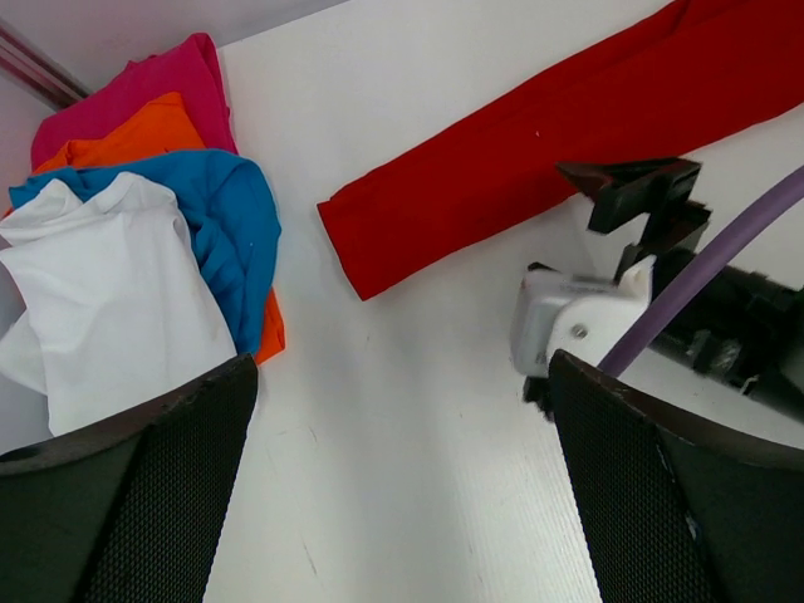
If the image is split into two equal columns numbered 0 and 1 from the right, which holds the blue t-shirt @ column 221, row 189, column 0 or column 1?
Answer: column 1
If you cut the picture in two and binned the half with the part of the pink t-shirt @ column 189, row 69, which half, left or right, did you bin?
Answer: left
